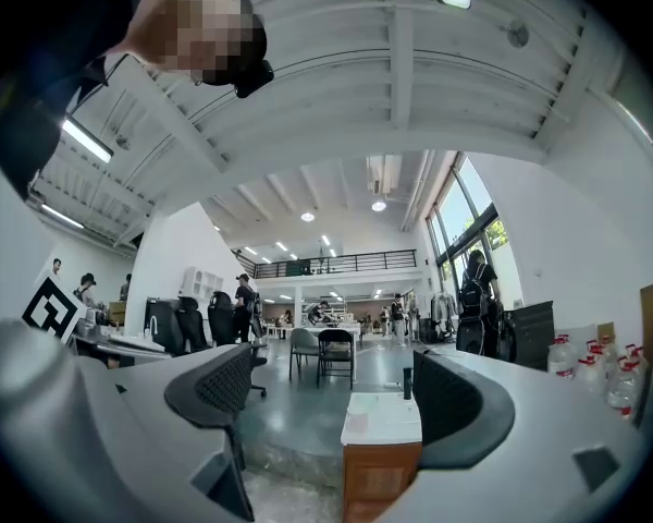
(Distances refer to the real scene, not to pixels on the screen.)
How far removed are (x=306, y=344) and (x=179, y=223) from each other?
11.417 feet

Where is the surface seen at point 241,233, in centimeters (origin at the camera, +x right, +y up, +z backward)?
(-417.7, 137.6, -746.0)

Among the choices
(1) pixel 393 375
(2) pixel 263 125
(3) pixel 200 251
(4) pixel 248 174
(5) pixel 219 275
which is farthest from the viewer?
(5) pixel 219 275

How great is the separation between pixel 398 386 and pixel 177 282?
4.219 m

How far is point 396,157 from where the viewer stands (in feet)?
13.338

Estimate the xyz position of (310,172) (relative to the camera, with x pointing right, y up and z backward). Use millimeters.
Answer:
(-550, 3090, -5309)

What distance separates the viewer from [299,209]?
23.824ft

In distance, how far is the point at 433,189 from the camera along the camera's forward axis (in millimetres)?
4308

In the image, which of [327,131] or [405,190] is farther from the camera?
[405,190]

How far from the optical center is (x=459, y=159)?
304.5 centimetres

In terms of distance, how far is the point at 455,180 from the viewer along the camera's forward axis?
3.558 metres

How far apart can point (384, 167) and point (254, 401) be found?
19.245 ft

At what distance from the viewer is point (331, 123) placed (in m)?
1.269

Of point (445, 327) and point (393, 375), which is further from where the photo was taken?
point (445, 327)

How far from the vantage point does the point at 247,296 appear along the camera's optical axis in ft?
7.981

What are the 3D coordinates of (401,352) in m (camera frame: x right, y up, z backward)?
(1.791, -2.176, -3.414)

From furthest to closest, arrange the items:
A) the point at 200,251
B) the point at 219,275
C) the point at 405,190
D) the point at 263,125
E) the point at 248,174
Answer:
the point at 405,190, the point at 219,275, the point at 200,251, the point at 248,174, the point at 263,125

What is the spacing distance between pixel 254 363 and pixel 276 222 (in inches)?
267.12

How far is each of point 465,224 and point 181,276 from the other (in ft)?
21.999

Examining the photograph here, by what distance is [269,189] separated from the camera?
5.863 metres

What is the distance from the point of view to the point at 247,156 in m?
1.478

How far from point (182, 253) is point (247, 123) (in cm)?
300.3

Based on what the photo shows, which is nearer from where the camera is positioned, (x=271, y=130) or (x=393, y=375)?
(x=271, y=130)
